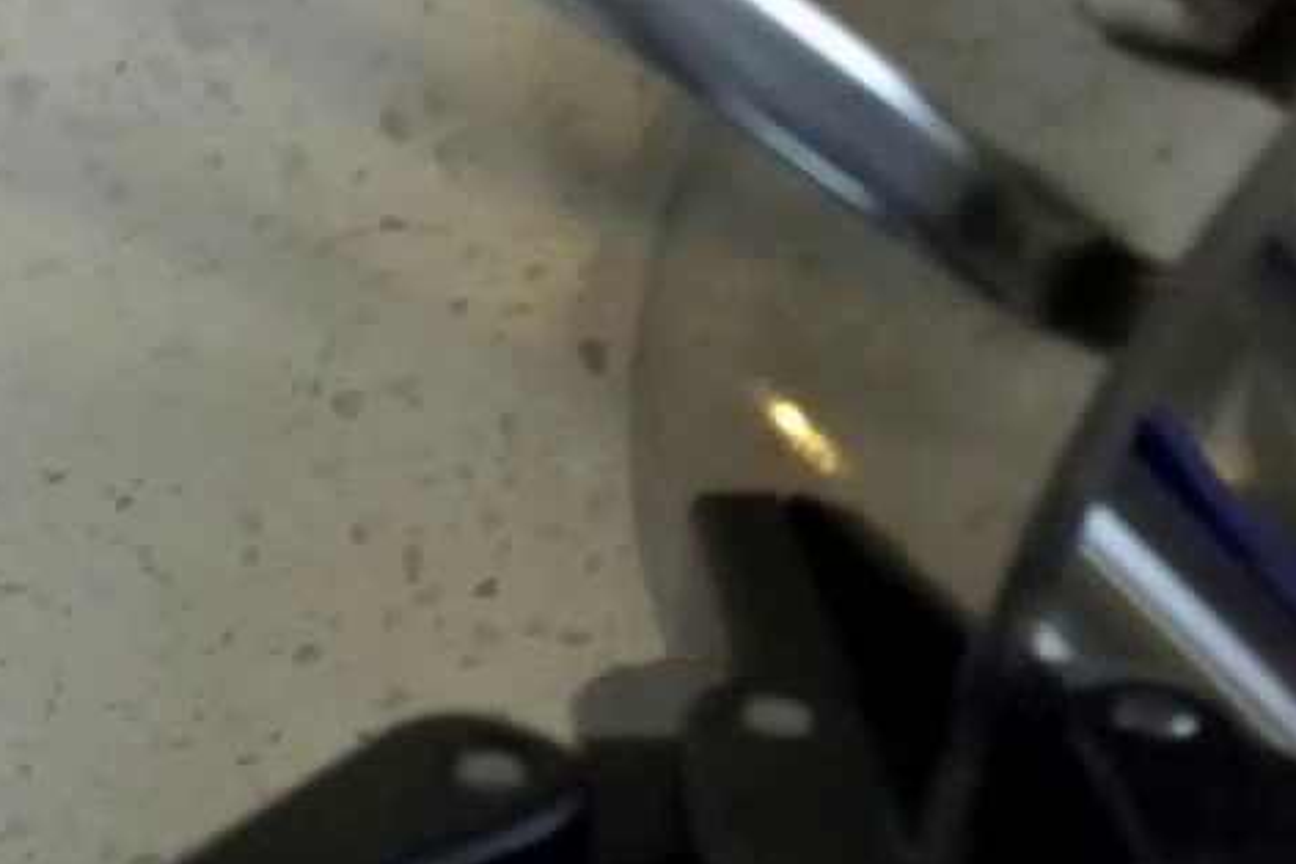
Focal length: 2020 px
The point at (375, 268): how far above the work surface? Its height is 0.0 cm.
